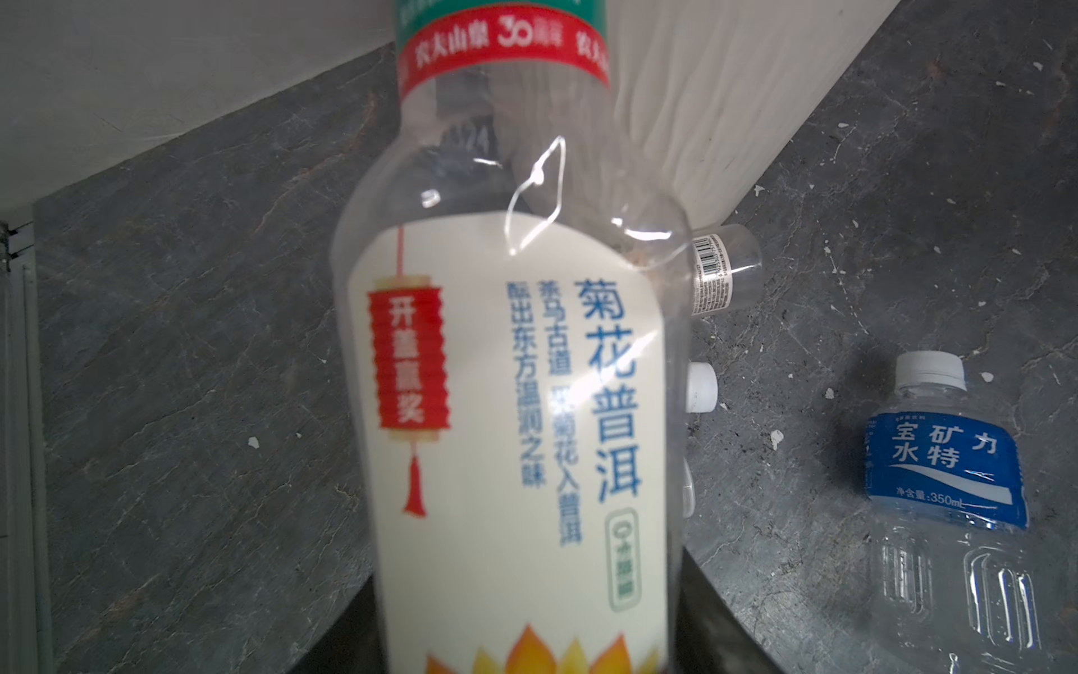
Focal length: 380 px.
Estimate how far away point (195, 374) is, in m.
0.302
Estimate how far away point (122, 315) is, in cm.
32.4
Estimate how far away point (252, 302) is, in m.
0.321
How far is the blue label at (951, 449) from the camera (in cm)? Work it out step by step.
True size ≈ 4.6 cm
Opposite edges: (940, 506), (959, 416)
Apparent size = √((959 - 940)² + (506 - 416)²) = 92 px
Distance from the camera = focal length × true size / apparent size = 380 × 4.6 / 92 = 19.0 cm
